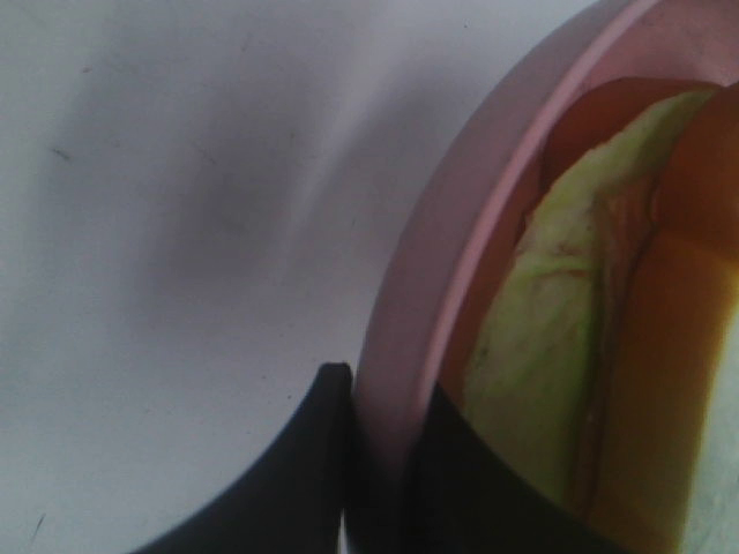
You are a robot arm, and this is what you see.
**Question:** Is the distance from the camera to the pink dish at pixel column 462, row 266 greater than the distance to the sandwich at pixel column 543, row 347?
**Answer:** Nope

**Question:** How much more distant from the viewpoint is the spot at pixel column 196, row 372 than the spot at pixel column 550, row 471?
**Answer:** Approximately 86 millimetres

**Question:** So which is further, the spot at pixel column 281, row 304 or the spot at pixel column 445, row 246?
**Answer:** The spot at pixel column 281, row 304

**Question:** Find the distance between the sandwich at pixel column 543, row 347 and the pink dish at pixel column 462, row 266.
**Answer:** Approximately 48 millimetres

